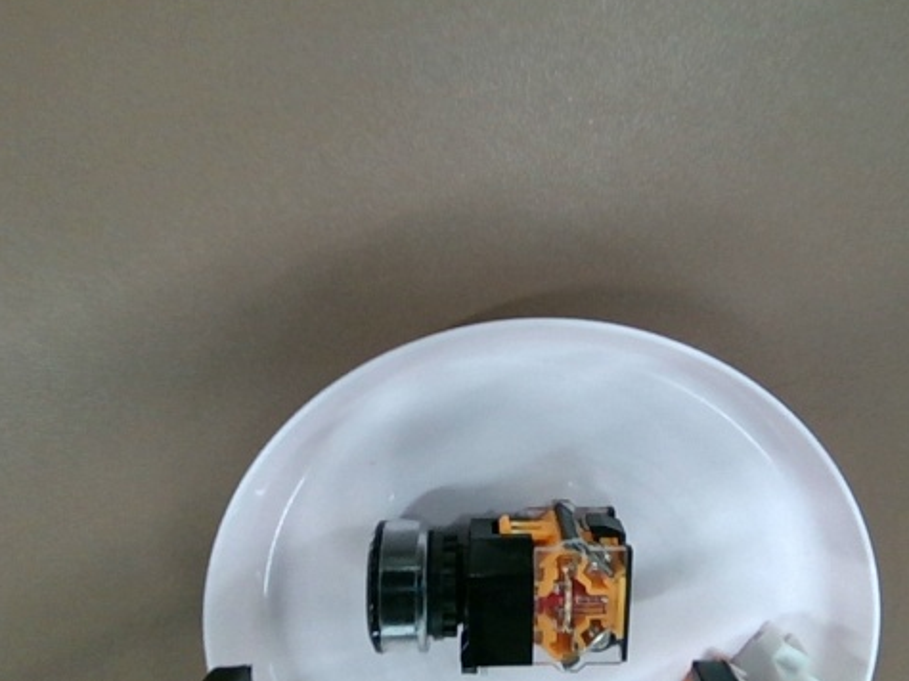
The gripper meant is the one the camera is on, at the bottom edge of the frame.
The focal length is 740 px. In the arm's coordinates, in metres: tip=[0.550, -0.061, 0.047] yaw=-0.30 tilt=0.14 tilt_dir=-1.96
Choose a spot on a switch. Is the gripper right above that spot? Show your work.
Switch: pixel (502, 590)
Where the gripper would land: (479, 614)
Error right in the picture ≈ 0.006 m
Error up in the picture ≈ 0.007 m
Picture right, in the arm's axes = (cos(yaw), sin(yaw)) = (cos(-0.30), sin(-0.30)) = (0.955, -0.296)
Picture up, in the arm's axes = (-sin(yaw), cos(yaw)) = (0.296, 0.955)
Move = error right * picture right + error up * picture up = 0.006 * (0.955, -0.296) + 0.007 * (0.296, 0.955) = (0.008, 0.005) m
Target = tip + move = (0.550, -0.061) + (0.008, 0.005) = (0.558, -0.056) m
Distance to move = sqrt(0.008^2 + 0.005^2) = 0.009 m
Lined up (within 0.02 m)? 0.009 < 0.02, so yes
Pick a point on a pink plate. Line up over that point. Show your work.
Pink plate: pixel (538, 396)
Where the gripper would land: (479, 614)
Error right in the picture ≈ 0.016 m
Error up in the picture ≈ 0.051 m
Picture right, in the arm's axes = (cos(yaw), sin(yaw)) = (cos(-0.30), sin(-0.30)) = (0.955, -0.296)
Picture up, in the arm's axes = (-sin(yaw), cos(yaw)) = (0.296, 0.955)
Move = error right * picture right + error up * picture up = 0.016 * (0.955, -0.296) + 0.051 * (0.296, 0.955) = (0.030, 0.044) m
Target = tip + move = (0.550, -0.061) + (0.030, 0.044) = (0.580, -0.017) m
Distance to move = sqrt(0.030^2 + 0.044^2) = 0.053 m
Lined up already (within 0.02 m)? 0.053 >= 0.02, so no
